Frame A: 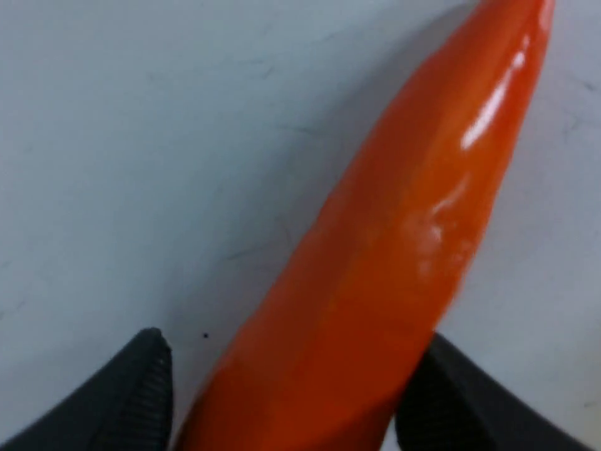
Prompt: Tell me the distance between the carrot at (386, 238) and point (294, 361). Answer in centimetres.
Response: 2.4 centimetres.

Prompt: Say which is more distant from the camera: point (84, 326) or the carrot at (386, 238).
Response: Point (84, 326).

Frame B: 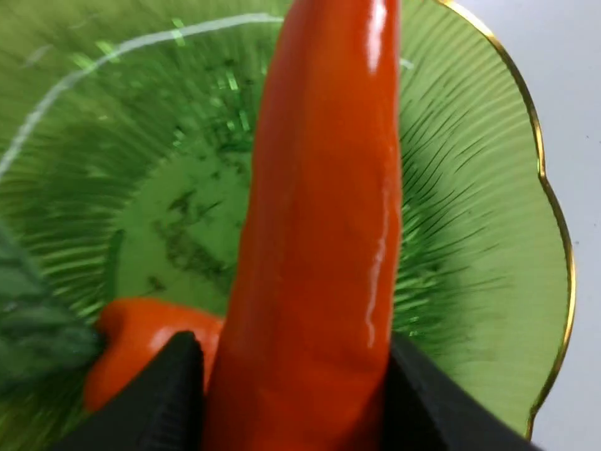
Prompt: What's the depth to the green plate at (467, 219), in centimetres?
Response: 25.2 centimetres.

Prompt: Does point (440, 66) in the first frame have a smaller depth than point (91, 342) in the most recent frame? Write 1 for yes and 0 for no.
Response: 1

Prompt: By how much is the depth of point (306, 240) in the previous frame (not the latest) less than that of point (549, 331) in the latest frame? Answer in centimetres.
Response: 13.7 centimetres.

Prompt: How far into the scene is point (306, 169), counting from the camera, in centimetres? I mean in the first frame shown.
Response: 11.2 centimetres.

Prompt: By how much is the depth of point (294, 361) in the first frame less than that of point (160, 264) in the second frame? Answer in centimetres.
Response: 12.7 centimetres.

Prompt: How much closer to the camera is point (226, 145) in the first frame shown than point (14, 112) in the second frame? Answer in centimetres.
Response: 6.1 centimetres.

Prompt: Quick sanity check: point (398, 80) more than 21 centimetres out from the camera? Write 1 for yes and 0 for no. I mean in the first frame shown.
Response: 0

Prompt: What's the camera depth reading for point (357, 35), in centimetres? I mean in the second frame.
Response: 10.0 centimetres.

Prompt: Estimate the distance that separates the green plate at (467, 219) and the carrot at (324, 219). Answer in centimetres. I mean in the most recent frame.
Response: 17.0 centimetres.

